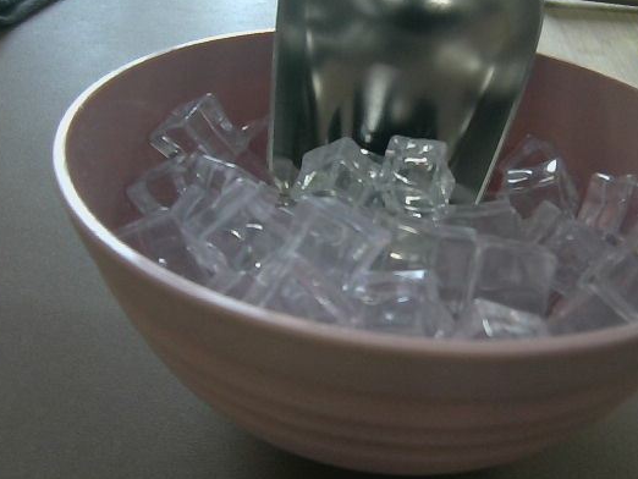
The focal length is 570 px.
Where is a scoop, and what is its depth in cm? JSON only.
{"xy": [406, 34], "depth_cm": 20.6}
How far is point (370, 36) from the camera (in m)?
0.207
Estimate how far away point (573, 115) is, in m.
0.231
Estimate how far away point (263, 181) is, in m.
0.219
